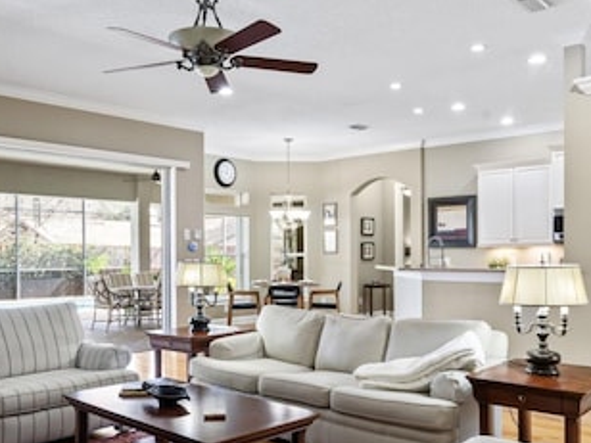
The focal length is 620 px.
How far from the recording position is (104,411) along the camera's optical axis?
3203 mm

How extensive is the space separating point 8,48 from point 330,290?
597 cm

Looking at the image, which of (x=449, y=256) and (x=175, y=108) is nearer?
(x=175, y=108)

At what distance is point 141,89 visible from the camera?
6.26 m

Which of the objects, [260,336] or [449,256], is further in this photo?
[449,256]

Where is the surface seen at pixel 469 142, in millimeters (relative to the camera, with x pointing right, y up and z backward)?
(2524, 1129, -9012)

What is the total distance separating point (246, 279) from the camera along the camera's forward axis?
10970 millimetres

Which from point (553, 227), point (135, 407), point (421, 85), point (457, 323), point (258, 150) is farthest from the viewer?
point (258, 150)

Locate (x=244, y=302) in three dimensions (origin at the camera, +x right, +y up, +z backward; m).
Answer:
(-0.81, -1.29, -9.70)

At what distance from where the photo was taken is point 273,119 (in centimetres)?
785

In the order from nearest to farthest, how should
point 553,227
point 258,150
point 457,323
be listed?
point 457,323 → point 553,227 → point 258,150

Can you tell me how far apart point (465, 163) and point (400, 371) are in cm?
599

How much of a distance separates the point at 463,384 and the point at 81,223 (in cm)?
942

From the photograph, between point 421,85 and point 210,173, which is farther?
point 210,173

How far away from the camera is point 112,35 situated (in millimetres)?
4736

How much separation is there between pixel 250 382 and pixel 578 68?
356 cm

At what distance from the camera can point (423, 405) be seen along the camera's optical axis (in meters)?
3.31

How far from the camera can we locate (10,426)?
3685 millimetres

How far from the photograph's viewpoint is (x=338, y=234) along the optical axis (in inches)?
416

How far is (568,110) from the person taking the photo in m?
5.04

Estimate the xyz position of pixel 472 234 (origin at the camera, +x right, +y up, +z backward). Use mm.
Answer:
(2569, -207, -8900)

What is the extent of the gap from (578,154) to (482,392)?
2.60 m

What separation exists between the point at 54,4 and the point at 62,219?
7648 millimetres
